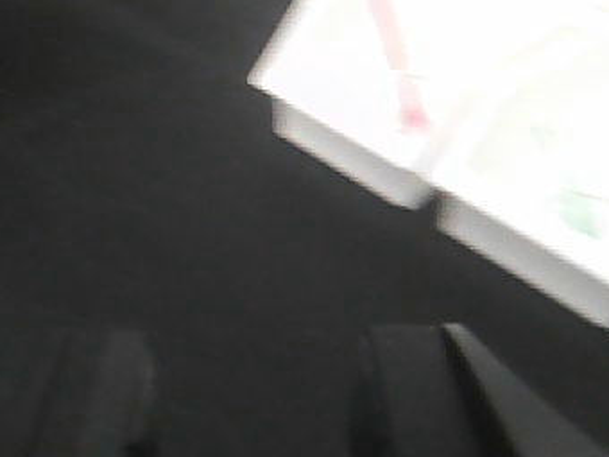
| which farther the point at 240,402 or the point at 99,454 | the point at 240,402 |
| the point at 86,384 vs the point at 317,8 farther | the point at 317,8 |
| farthest of the point at 257,359 and the point at 235,224 | the point at 235,224 |
| lens-to-point at 334,235 distance | 622mm |
| true distance the point at 235,224 to the point at 86,384 | 523mm |
